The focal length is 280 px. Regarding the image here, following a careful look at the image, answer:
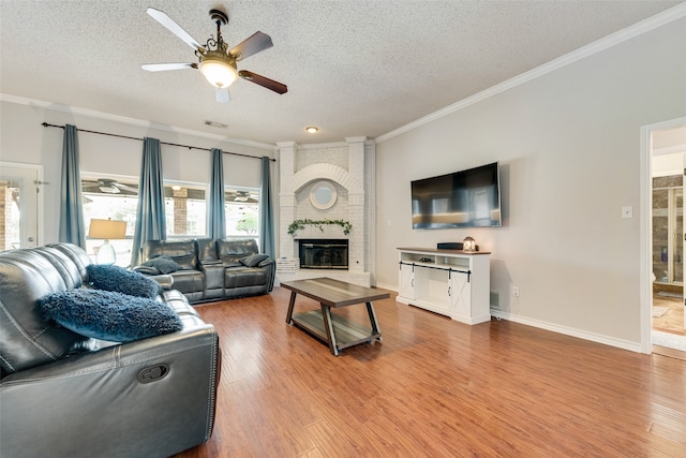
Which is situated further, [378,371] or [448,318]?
[448,318]

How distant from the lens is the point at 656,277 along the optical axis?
15.7 ft

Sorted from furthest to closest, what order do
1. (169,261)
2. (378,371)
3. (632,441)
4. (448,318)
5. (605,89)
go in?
(169,261), (448,318), (605,89), (378,371), (632,441)

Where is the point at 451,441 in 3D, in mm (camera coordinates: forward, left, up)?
(1489, -569, -1109)

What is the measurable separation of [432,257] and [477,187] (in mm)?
1214

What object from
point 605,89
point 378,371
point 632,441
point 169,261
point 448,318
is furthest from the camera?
point 169,261

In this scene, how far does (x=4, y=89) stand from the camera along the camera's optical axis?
373 cm

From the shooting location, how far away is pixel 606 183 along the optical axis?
2756 mm

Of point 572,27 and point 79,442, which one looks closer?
point 79,442

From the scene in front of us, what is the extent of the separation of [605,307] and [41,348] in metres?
4.06

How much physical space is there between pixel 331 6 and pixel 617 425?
341 cm

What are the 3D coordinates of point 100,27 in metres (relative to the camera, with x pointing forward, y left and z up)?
(2.56, 2.18, 1.81)

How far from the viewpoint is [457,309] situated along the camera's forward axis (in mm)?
3518

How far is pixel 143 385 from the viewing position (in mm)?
1221

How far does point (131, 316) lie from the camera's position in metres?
1.27

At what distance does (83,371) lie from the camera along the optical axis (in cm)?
112

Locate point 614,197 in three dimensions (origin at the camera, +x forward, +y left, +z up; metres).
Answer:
(2.70, -2.58, 0.29)

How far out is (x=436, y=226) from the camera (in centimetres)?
430

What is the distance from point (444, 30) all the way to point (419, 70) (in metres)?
0.64

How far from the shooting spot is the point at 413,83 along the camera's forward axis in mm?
3514

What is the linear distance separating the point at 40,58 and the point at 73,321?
3570 mm

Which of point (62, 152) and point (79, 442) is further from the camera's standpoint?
point (62, 152)

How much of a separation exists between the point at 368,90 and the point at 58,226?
16.1 ft
